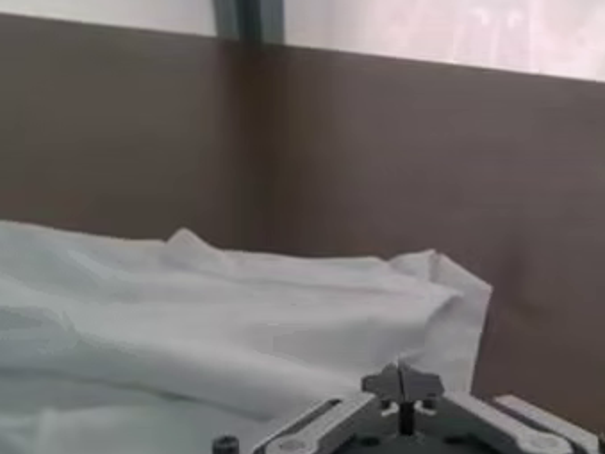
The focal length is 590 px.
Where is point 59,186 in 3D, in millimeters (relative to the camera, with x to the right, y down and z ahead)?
(-186, -31, 481)

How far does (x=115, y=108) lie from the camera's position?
0.60 m

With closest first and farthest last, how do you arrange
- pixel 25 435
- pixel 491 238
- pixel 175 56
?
pixel 25 435, pixel 491 238, pixel 175 56

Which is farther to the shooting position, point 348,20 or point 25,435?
point 348,20

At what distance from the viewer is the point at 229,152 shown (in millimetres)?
520

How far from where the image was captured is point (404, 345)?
30.8 centimetres

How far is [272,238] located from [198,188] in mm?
89

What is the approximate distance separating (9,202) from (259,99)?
0.25 m

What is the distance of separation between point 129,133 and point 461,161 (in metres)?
0.30

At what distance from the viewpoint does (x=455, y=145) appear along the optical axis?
52.6 cm

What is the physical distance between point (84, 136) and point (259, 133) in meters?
0.15

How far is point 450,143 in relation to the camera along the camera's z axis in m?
0.53

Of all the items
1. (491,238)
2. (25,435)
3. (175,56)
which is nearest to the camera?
(25,435)

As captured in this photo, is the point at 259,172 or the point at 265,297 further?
the point at 259,172

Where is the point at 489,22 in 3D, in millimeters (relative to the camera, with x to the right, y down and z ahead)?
(241, -262, 736)

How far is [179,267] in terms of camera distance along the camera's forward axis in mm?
373

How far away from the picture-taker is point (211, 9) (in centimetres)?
84.1

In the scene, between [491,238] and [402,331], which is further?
[491,238]

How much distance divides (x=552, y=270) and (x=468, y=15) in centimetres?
47.3

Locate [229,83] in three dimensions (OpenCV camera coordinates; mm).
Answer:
(-76, -153, 646)

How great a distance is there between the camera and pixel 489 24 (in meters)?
0.74

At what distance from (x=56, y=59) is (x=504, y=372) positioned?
0.61 meters

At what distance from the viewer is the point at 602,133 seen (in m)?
0.54
